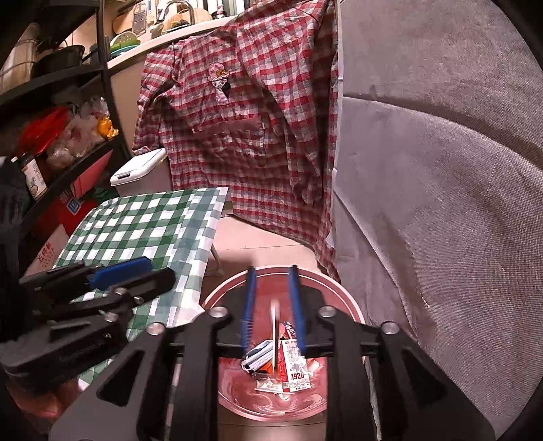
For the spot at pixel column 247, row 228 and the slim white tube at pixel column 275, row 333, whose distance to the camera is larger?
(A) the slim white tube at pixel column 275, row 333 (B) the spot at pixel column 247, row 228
(B) the spot at pixel column 247, row 228
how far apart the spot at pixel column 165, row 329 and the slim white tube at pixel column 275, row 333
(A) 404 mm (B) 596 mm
(A) 404 mm
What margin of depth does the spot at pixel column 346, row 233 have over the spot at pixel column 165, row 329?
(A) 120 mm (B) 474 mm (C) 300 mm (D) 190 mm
(C) 300 mm
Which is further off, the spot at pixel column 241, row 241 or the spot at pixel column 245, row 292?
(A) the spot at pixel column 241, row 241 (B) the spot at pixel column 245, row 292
(A) the spot at pixel column 241, row 241
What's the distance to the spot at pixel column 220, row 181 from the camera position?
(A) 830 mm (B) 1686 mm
(A) 830 mm
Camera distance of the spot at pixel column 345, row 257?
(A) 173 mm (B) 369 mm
(B) 369 mm
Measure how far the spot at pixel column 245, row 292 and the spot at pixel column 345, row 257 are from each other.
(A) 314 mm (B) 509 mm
(A) 314 mm
